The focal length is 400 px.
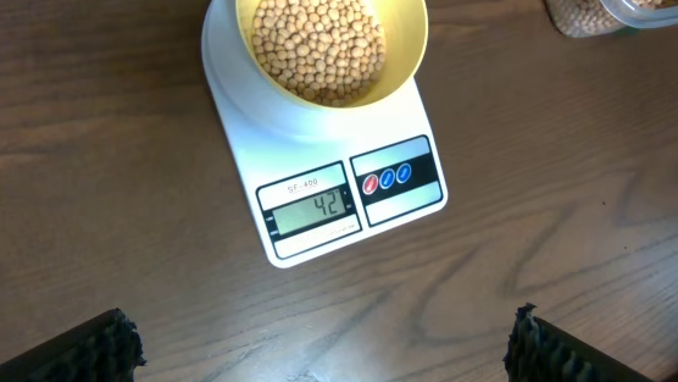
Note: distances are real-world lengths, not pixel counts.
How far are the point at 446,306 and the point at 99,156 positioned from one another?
29.0 centimetres

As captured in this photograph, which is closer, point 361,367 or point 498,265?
point 361,367

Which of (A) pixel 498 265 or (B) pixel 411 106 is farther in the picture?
(A) pixel 498 265

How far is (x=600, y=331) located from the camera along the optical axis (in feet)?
1.202

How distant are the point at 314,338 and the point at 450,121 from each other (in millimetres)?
212

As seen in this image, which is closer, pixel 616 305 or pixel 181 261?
pixel 181 261

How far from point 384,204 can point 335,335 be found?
108 mm

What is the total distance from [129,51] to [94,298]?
17.7cm

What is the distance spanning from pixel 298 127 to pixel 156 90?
4.57 inches

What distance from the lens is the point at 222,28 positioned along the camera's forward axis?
24.2 cm

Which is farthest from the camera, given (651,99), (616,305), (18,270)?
(651,99)

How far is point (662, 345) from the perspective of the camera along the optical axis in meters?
0.383

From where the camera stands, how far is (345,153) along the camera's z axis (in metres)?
0.295

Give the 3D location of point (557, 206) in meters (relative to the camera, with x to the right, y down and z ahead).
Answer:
(0.200, 0.015, 0.367)

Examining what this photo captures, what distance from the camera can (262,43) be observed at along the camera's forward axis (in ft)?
0.846

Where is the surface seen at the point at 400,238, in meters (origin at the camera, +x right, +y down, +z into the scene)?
(0.050, 0.039, 0.325)

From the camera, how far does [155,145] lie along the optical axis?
11.12 inches

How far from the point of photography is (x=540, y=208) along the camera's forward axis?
1.188 feet

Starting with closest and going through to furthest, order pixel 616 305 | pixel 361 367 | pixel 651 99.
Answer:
pixel 361 367 < pixel 616 305 < pixel 651 99

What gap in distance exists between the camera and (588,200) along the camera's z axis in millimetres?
376

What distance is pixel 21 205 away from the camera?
0.257 meters

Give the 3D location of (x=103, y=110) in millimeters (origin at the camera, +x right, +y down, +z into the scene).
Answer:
(-168, -57, 275)

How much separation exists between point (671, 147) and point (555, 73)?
15.0cm
